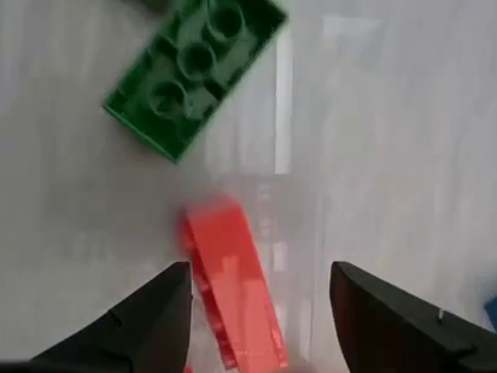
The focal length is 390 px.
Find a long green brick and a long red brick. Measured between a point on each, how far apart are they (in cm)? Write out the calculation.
Long green brick: pixel (194, 70), depth ≈ 13.9 cm
Long red brick: pixel (233, 286), depth ≈ 14.0 cm
Difference across the image ≈ 7.8 cm
Depth difference = 14.0 − 13.9 = 0.1 cm
Total distance = √(difference across the image² + depth difference²) = √(7.8² + 0.1²) = 7.8 cm
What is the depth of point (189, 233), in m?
0.142
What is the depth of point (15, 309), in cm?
16.4
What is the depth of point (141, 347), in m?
0.063
